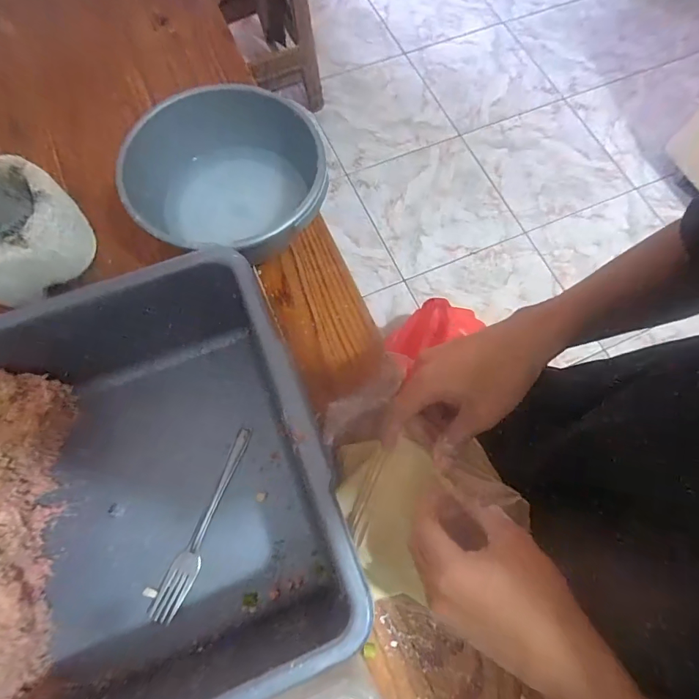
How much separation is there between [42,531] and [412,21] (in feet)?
6.06

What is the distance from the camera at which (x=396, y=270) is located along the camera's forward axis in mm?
1180

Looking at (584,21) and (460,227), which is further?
(584,21)

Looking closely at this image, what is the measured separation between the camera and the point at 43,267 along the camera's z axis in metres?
0.41

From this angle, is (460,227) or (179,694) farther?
(460,227)

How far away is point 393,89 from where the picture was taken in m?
1.40

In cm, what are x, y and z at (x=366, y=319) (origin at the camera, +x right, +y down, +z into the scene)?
(1.9, -3.3, 45.5)

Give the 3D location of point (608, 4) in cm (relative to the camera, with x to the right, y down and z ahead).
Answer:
(96.4, -128.4, 156.4)

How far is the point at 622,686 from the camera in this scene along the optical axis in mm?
220

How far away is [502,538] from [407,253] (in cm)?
101.5

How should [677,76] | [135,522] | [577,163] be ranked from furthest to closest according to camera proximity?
1. [677,76]
2. [577,163]
3. [135,522]

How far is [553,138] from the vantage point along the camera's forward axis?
1.34 metres

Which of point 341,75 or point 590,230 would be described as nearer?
point 590,230

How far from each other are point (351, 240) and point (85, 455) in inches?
36.97

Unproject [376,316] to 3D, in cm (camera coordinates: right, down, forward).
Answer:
(7.2, -9.0, 113.2)

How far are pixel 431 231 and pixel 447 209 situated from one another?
0.10m

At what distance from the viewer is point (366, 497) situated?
0.35m

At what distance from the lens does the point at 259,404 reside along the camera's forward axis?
1.366ft

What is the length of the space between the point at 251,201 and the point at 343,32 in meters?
1.40

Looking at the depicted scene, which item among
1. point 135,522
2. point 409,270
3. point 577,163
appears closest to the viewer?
point 135,522

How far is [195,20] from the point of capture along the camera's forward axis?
579 mm

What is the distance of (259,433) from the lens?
0.41m

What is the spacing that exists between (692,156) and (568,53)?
58.8 centimetres
